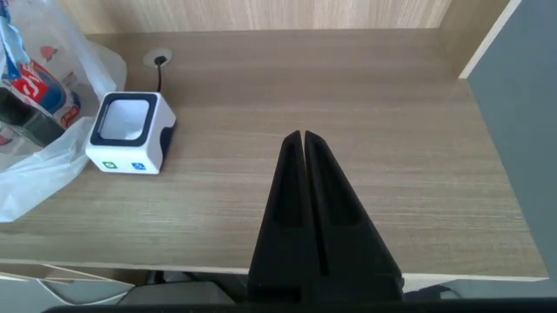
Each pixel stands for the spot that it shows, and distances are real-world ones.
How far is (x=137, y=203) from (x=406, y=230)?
0.381 metres

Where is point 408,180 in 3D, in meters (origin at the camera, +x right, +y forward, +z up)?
(0.197, 0.428, -0.037)

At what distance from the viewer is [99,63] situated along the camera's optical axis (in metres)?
0.479

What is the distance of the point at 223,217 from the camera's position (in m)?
0.398

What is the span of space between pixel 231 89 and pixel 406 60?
34.2 centimetres

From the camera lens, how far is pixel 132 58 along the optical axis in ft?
1.891

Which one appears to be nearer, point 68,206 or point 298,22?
point 68,206

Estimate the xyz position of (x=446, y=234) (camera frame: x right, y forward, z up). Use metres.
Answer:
(0.230, 0.388, -0.107)

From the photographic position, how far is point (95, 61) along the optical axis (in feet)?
1.549

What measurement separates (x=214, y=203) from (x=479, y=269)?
14.20 inches

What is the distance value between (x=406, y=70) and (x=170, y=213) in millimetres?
481

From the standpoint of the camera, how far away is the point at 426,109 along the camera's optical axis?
492 mm

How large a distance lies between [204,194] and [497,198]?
429 mm

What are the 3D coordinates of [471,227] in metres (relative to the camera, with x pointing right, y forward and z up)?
(0.269, 0.393, -0.099)

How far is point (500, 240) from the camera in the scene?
0.383m

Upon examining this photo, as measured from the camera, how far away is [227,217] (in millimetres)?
398

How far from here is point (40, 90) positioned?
42.9 centimetres

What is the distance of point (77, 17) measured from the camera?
1.986 feet

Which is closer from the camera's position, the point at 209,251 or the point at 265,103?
the point at 209,251

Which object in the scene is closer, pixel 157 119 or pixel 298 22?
pixel 157 119

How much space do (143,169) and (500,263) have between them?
510 millimetres
